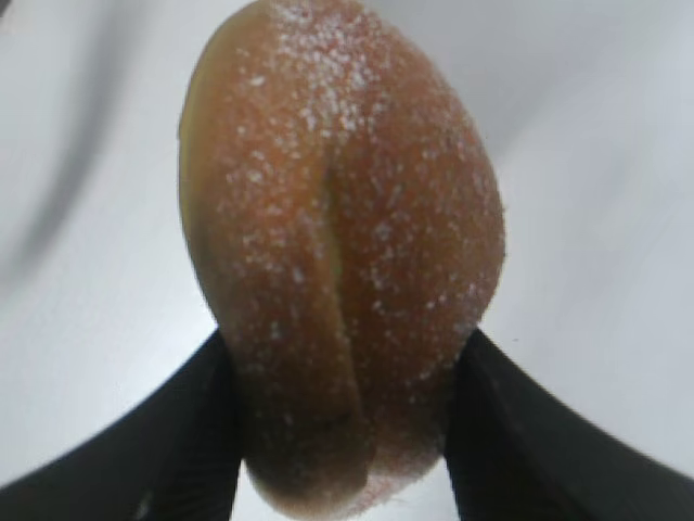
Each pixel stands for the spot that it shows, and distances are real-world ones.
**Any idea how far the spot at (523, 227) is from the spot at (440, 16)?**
About 8.7 cm.

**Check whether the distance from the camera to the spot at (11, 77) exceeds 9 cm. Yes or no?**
Yes.

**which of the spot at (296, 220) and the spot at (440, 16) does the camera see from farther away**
The spot at (440, 16) is deeper.

